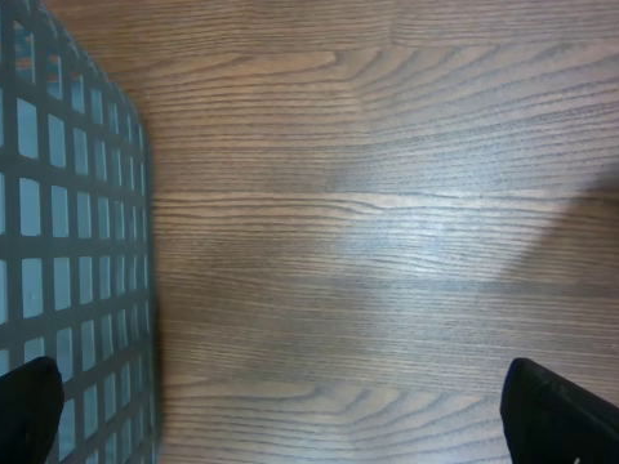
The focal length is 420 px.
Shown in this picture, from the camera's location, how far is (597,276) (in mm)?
343

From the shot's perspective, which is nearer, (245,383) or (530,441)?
(530,441)

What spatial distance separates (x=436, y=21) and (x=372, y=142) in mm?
114

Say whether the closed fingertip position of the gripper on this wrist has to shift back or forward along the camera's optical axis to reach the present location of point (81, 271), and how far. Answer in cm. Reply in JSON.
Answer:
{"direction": "forward", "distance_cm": 13.1}

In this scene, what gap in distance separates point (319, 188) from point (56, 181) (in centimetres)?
20.7

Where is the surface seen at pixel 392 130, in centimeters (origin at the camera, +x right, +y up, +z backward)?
(6.8, 8.4, -35.7)

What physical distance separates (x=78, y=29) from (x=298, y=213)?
0.277 m

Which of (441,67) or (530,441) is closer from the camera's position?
(530,441)

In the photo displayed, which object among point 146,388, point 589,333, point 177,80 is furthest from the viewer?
point 177,80

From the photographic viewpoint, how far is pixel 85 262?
23.0 centimetres

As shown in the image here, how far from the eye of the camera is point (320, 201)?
0.359 m

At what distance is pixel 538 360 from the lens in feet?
1.128

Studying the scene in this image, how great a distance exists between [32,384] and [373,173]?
31.0 centimetres

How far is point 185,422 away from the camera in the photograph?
36.2cm

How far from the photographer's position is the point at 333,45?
1.190ft

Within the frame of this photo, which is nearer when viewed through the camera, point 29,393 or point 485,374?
point 29,393

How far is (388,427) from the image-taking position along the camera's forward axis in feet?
1.147

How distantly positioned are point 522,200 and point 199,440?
33.9 cm

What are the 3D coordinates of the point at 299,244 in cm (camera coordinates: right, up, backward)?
(-0.9, -1.0, -35.9)

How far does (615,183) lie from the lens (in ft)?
1.128

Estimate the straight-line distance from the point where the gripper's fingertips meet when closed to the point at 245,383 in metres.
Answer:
0.285

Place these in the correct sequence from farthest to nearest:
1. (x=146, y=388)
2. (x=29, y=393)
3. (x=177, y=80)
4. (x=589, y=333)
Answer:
1. (x=177, y=80)
2. (x=589, y=333)
3. (x=146, y=388)
4. (x=29, y=393)

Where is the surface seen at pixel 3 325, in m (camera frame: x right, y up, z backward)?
(-0.124, -0.038, -0.158)

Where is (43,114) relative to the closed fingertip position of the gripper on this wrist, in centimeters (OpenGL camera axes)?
(-12.3, 9.3, -10.1)

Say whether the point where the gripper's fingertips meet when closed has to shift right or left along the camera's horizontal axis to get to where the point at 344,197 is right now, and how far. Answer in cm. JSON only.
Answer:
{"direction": "right", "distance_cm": 3.8}

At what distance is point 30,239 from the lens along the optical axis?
180 mm

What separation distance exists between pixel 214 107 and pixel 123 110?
3.39 inches
